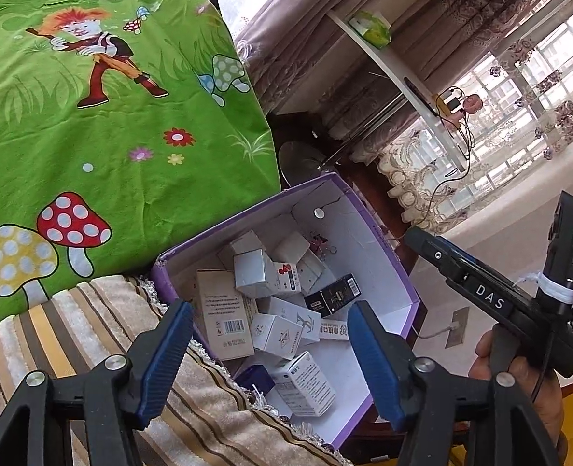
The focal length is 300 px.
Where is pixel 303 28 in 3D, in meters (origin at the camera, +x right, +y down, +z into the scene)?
(0.066, -0.674, 0.818)

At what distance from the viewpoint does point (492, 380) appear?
0.067m

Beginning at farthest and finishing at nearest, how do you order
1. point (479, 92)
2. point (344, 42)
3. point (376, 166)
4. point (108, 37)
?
point (376, 166) → point (479, 92) → point (344, 42) → point (108, 37)

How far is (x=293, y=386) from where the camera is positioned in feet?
0.930

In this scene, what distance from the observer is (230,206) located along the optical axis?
0.293 m

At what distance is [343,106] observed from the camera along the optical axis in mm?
1567

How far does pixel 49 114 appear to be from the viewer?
0.206m

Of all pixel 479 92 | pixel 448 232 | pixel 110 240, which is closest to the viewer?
pixel 110 240

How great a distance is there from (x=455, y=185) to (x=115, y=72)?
1601mm

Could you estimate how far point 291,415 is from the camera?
298 mm

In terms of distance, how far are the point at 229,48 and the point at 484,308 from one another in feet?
1.319

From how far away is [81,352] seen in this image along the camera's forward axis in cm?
11.5

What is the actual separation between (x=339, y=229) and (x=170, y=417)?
39.2 cm

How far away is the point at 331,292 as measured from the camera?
0.423m

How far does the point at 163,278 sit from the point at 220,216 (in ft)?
0.297

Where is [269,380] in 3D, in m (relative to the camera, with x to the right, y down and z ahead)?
(-0.016, 0.155, 0.285)

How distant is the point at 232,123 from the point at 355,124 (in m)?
1.349

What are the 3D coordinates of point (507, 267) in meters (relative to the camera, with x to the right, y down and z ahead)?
(0.990, 0.158, 1.058)

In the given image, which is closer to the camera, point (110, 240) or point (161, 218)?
point (110, 240)

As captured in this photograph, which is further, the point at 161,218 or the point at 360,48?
the point at 360,48

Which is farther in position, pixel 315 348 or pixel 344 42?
pixel 344 42

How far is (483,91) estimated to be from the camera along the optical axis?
1.184 m

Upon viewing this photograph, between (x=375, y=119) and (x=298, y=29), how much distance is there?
526mm
